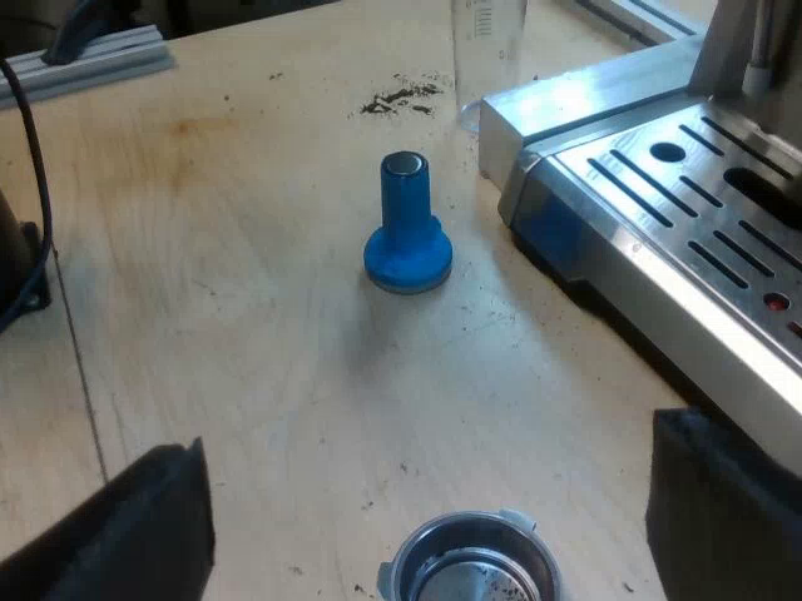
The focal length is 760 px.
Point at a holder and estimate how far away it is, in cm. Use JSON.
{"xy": [470, 566], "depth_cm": 29.6}
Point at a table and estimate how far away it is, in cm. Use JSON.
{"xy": [226, 251], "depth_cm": 45.5}
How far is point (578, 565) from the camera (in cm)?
31.2
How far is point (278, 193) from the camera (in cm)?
49.4
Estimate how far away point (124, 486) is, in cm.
8.9
